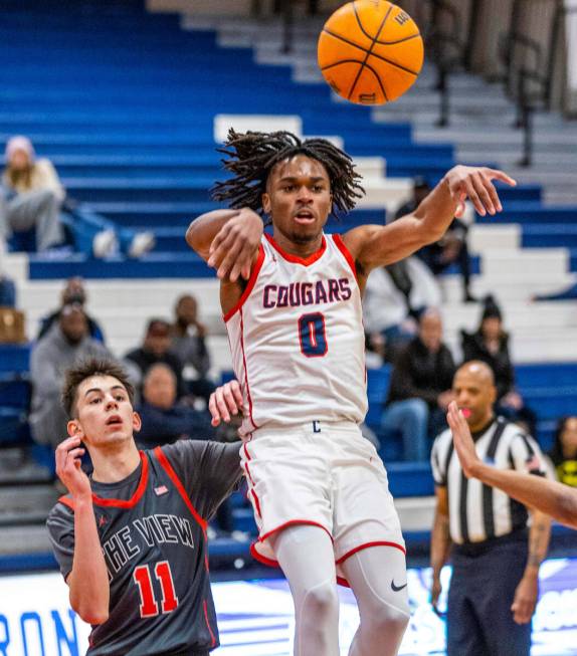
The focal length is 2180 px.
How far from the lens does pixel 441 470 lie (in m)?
11.3

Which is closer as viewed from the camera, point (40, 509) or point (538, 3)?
point (40, 509)

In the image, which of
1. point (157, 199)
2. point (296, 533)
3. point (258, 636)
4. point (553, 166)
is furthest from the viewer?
point (553, 166)

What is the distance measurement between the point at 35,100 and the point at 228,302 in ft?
57.8

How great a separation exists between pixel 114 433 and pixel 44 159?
1478cm

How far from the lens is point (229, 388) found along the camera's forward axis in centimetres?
757

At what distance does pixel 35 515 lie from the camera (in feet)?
47.5

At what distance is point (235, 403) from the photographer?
24.5ft

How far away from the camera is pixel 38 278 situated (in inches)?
734

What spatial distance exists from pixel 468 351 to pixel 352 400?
956cm

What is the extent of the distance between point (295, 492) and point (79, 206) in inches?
534

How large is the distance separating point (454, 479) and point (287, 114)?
14939 mm

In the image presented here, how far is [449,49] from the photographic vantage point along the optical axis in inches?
1176

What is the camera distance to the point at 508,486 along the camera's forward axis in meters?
8.08

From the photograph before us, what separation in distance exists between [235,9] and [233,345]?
73.6 feet

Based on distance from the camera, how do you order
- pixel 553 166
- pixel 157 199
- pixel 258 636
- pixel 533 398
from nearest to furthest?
pixel 258 636 → pixel 533 398 → pixel 157 199 → pixel 553 166

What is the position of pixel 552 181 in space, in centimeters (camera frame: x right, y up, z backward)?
(313, 174, -2589)

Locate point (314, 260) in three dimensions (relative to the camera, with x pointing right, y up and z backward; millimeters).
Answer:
(91, 239, -7741)

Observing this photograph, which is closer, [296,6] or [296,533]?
[296,533]

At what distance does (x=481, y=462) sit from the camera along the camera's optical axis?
8.09 meters

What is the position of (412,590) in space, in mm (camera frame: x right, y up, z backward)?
(666, -1407, -11701)

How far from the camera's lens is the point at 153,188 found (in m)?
22.2

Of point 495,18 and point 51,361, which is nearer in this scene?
point 51,361
